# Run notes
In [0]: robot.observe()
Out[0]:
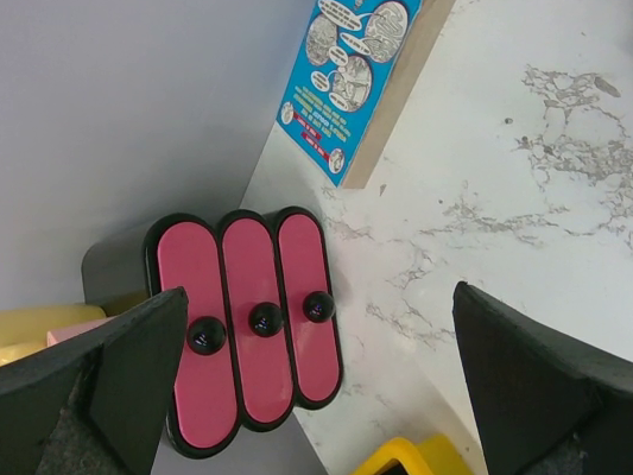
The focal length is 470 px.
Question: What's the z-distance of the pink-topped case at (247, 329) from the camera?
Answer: 40.1 centimetres

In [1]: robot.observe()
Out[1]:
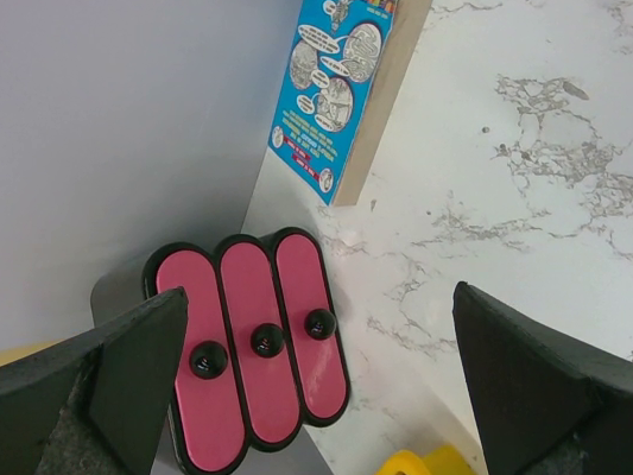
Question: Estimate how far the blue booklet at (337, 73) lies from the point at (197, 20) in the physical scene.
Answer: 12.8 centimetres

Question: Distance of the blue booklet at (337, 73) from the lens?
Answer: 39.7 centimetres

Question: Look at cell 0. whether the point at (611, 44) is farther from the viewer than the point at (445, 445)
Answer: nope

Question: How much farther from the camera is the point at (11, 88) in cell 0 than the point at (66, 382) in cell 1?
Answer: 27.3 centimetres

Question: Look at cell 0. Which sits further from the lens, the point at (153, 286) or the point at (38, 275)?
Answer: the point at (38, 275)

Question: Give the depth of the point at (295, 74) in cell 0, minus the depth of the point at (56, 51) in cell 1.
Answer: 10.2 centimetres

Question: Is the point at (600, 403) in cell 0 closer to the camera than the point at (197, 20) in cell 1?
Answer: yep

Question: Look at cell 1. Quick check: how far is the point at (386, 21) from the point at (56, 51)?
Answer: 25.1 centimetres

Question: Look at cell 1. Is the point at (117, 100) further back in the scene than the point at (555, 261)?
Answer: yep

